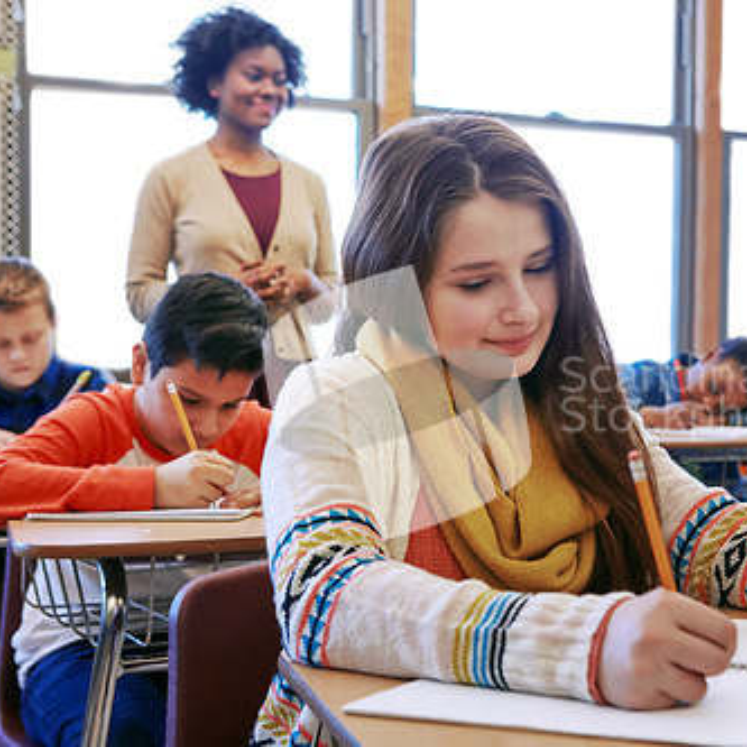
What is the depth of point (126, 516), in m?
1.77
